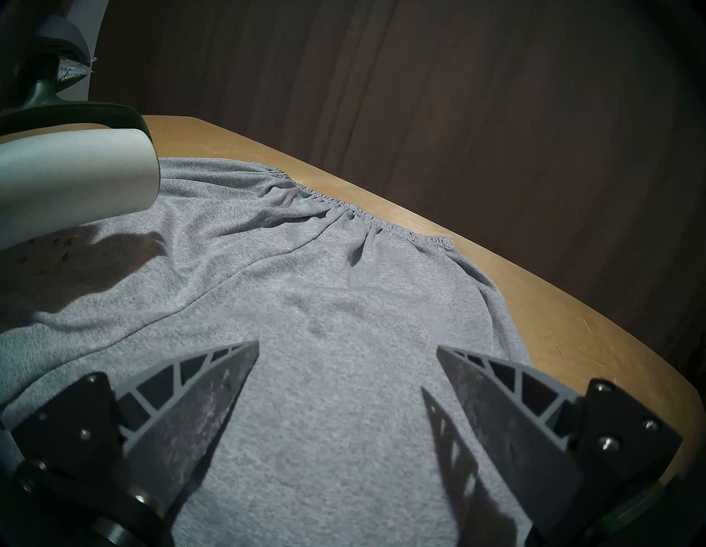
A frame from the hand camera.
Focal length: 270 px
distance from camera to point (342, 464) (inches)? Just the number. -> 3.6
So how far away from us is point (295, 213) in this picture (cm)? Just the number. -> 23.9
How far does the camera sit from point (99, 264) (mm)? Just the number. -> 128
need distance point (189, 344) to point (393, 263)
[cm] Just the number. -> 15.3
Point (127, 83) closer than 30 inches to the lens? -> no
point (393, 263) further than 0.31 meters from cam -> no
